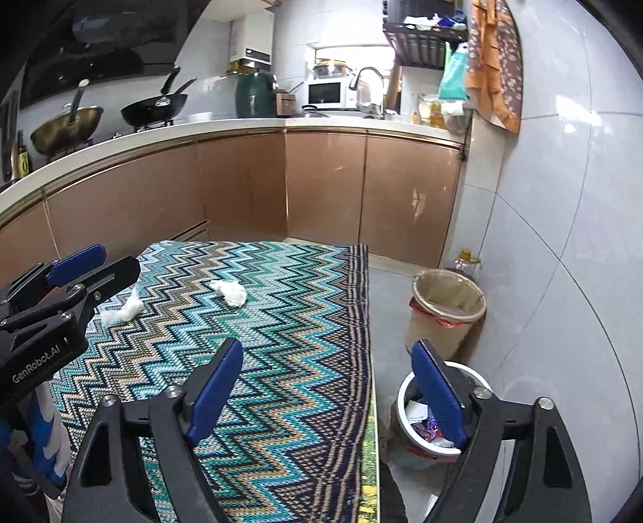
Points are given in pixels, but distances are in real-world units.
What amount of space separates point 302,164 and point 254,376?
3.893 feet

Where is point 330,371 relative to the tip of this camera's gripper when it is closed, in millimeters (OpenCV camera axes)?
(2, 88, 174)

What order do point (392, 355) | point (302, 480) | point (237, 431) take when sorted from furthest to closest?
point (392, 355), point (237, 431), point (302, 480)

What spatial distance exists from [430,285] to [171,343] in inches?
33.62

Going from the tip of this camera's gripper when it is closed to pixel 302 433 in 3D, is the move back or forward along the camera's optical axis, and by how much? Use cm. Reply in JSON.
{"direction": "forward", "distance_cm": 10.1}

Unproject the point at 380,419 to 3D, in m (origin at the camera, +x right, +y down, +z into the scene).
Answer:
(0.164, 0.452, 0.668)

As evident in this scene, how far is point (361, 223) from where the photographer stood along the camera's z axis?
128.7cm

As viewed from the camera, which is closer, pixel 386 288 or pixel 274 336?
pixel 274 336

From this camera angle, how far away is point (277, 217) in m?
1.35

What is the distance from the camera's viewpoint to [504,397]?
0.41m

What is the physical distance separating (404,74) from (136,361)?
1.91 m

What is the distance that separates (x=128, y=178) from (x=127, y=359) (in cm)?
53.5

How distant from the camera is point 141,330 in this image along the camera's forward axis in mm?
331

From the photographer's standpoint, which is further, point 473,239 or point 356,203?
point 356,203

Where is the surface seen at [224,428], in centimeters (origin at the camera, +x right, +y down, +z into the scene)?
(-11.7, 17.5, 22.4)

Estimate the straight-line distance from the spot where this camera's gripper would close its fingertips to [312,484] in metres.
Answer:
0.18

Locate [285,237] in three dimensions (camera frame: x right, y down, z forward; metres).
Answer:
(-0.261, -0.225, 1.497)

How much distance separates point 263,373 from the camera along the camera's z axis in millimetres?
297

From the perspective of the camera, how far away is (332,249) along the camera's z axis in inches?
22.25

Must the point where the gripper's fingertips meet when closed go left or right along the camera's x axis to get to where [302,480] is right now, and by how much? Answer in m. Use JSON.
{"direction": "left", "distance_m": 0.026}

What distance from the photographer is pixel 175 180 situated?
677mm

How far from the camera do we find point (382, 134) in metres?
1.00

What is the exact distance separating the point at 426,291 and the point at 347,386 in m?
0.70

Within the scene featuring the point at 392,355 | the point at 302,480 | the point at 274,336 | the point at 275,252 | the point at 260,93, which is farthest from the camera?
the point at 260,93

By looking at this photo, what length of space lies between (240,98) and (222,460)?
1594mm

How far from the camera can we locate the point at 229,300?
39.9 cm

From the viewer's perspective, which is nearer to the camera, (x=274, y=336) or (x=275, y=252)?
(x=274, y=336)
